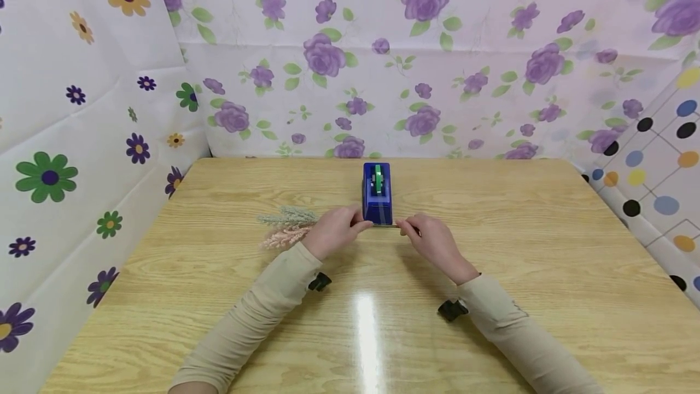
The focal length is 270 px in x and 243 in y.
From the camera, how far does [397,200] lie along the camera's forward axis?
625 mm

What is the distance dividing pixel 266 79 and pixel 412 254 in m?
0.499

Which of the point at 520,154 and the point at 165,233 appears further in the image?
the point at 520,154

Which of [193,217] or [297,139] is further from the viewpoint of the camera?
[297,139]

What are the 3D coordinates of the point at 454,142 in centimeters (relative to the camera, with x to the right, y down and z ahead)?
(26.9, -16.1, 70.7)

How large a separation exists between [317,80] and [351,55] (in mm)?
89

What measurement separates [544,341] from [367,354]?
235mm

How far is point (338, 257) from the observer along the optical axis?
51.6 cm

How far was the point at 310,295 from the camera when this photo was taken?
0.464 m

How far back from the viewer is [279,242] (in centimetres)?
44.9

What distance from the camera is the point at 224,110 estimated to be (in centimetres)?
61.7

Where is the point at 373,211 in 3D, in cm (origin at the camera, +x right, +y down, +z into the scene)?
(4.1, 3.0, 52.1)

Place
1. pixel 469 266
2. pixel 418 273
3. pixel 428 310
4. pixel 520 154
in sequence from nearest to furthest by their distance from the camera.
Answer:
pixel 469 266 < pixel 428 310 < pixel 418 273 < pixel 520 154

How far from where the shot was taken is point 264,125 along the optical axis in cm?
65.2

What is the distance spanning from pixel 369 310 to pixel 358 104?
48.5 cm

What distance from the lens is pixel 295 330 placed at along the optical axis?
1.388 ft

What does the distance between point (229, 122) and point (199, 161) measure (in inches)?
6.72

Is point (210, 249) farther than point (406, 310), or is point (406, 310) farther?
point (210, 249)

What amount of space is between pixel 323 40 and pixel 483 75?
0.343 m

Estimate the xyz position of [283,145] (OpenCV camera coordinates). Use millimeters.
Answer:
(-179, -151, 702)

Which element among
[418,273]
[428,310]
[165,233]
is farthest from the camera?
[165,233]

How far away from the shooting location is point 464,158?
2.431ft

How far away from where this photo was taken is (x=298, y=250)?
378 millimetres
